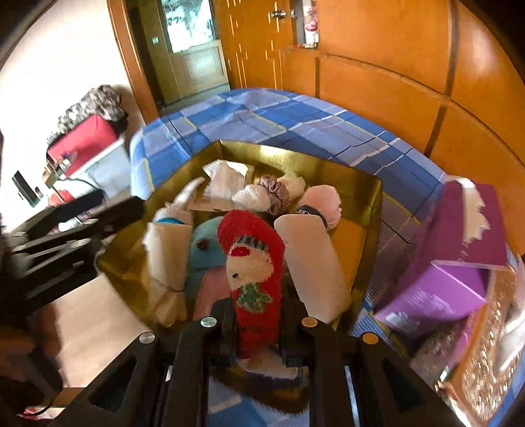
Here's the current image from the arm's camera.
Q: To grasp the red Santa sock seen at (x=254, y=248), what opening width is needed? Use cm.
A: About 2.6 cm across.
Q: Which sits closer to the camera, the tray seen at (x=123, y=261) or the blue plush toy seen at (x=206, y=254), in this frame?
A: The nearer one is the blue plush toy.
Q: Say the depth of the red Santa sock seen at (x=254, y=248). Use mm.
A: Close to 104 mm.
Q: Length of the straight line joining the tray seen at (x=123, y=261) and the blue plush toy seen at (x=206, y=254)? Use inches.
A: My estimate is 6.4 in.
